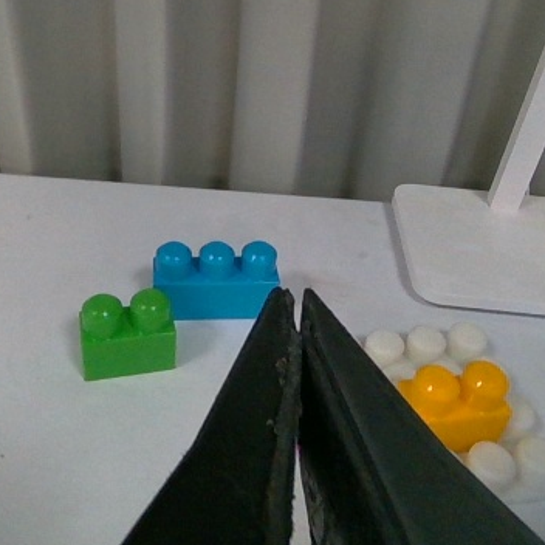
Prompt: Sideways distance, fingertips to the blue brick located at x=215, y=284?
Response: From here, 1.7 cm to the left.

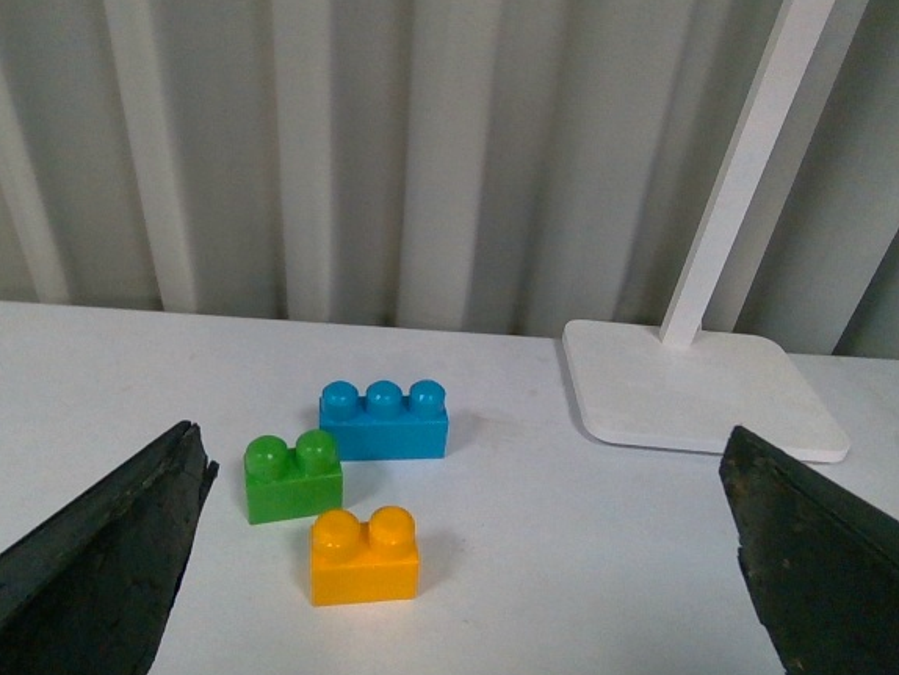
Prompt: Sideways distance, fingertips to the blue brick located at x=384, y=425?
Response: From here, 2.0 cm to the left.

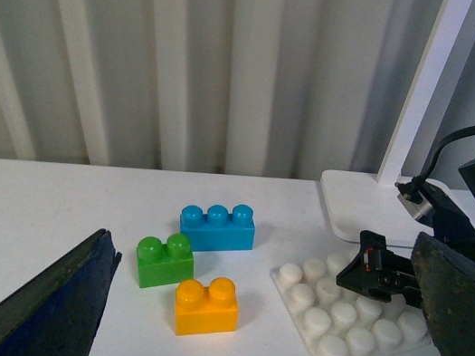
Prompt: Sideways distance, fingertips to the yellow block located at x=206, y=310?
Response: From here, 2.9 cm to the left.

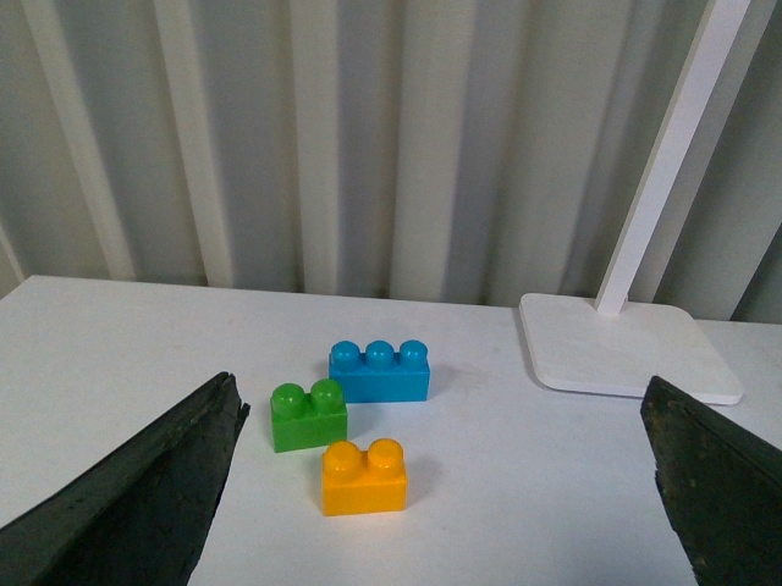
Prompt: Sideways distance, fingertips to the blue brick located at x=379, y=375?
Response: From here, 2.0 cm to the left.

